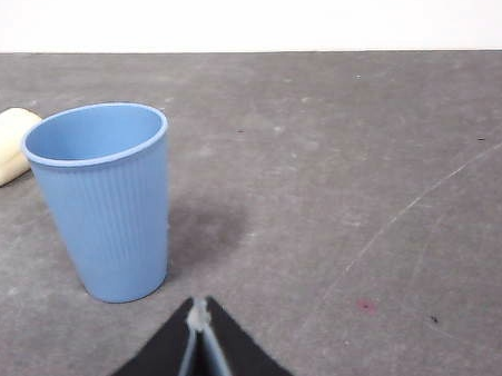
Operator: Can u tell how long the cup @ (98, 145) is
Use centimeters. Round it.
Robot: 12
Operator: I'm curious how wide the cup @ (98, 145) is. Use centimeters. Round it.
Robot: 7
